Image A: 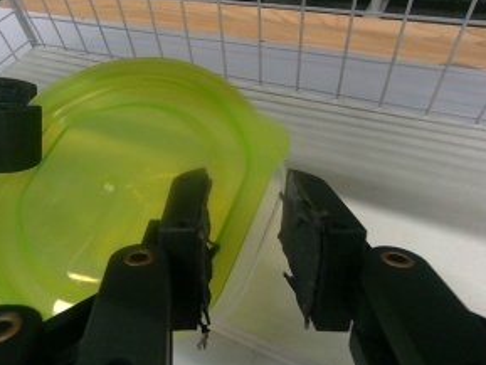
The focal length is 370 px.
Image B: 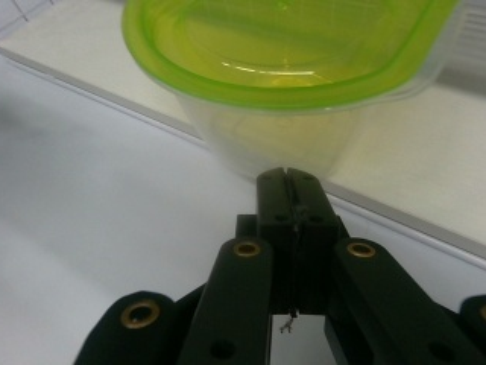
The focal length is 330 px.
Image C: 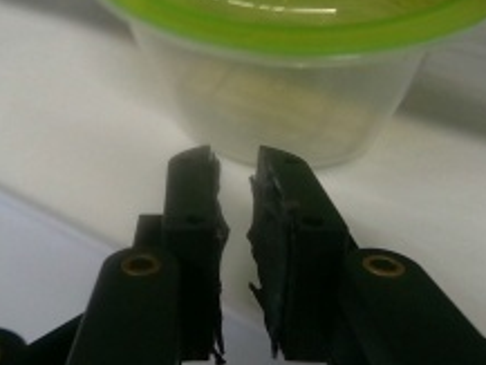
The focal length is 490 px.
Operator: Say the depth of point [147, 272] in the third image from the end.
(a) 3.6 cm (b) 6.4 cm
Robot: b
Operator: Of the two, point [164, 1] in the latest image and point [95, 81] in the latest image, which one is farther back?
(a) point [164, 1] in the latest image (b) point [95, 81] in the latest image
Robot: b
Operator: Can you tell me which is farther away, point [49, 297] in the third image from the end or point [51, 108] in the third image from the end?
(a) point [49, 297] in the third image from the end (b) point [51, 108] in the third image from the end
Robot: b
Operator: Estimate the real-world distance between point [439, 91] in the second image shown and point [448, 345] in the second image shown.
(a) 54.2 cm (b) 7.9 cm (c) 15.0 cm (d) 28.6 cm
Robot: c
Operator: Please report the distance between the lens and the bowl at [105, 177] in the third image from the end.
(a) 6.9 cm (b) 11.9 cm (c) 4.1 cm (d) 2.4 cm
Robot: b
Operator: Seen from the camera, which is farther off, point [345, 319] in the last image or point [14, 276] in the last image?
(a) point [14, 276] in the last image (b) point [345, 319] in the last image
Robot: a
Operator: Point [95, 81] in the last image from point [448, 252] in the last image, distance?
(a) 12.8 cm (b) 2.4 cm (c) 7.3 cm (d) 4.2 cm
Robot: a
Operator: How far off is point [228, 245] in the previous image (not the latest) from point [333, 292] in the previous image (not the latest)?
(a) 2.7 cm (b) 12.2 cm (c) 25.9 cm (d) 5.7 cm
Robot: a
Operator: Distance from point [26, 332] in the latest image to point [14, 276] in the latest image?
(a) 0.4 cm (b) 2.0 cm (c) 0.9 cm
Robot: b
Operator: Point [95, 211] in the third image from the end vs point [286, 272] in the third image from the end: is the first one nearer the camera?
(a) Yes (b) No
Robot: a
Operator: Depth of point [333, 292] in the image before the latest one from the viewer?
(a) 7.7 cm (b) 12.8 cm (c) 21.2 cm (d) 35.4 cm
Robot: a
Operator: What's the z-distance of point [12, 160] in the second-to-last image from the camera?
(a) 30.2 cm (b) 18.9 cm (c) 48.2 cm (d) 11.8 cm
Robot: b
